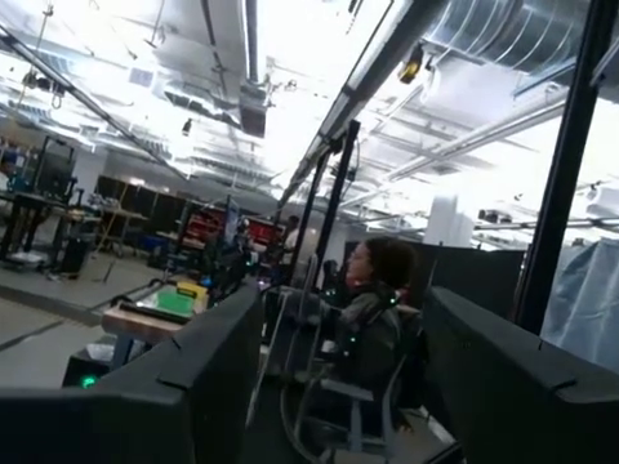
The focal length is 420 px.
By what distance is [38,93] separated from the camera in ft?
17.737

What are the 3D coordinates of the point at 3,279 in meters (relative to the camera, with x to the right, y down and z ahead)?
(-3.440, 0.530, 4.642)

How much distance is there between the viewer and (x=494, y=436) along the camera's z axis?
0.073 m

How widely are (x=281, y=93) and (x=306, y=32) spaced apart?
1201 mm

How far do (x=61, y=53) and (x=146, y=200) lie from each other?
6.658 feet

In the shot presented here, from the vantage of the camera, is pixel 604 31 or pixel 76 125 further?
pixel 76 125

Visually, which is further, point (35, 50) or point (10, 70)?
point (10, 70)

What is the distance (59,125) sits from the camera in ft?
18.551

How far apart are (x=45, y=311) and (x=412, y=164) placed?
14.212 ft

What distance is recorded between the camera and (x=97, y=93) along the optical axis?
17.628ft

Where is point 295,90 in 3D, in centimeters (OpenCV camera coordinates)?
(-14.0, -146.6, 434.9)

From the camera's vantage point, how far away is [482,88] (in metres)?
3.618

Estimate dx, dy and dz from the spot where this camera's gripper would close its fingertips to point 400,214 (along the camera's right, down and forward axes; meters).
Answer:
(1.210, -0.252, 5.499)

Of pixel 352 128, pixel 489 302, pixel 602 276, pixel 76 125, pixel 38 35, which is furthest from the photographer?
pixel 76 125

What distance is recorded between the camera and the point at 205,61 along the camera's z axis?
15.072ft

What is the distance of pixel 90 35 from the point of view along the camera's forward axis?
461.9 cm

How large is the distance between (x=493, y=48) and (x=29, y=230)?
225.13 inches

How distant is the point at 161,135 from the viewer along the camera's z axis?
5675mm

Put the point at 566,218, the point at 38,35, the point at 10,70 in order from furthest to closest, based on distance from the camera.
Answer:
the point at 10,70 > the point at 38,35 > the point at 566,218

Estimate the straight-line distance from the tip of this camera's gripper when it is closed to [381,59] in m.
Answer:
2.382

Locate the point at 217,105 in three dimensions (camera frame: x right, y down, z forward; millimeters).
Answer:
(-1176, -1621, 5340)

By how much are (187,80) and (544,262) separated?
17.184ft

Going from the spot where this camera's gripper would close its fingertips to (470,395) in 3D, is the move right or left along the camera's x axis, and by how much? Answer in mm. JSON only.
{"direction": "right", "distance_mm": 21}

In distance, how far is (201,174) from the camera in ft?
18.969

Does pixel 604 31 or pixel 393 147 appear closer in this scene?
pixel 604 31

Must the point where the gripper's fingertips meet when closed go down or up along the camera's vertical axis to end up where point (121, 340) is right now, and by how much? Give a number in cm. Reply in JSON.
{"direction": "down", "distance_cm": 42.0}

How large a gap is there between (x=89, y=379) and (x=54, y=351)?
166.1 centimetres
